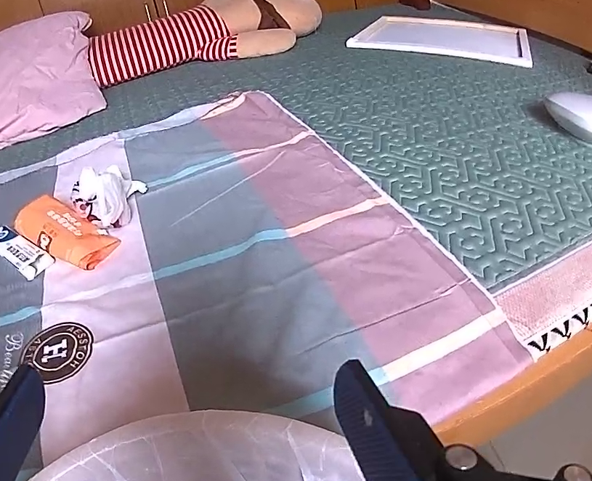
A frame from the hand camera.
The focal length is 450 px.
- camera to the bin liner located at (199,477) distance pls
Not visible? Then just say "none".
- 24.7cm
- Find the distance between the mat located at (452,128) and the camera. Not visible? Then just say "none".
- 68.5cm
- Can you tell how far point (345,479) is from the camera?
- 21.8cm
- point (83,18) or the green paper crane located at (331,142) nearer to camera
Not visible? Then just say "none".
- none
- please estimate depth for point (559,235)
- 46.1cm
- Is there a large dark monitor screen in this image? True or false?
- False
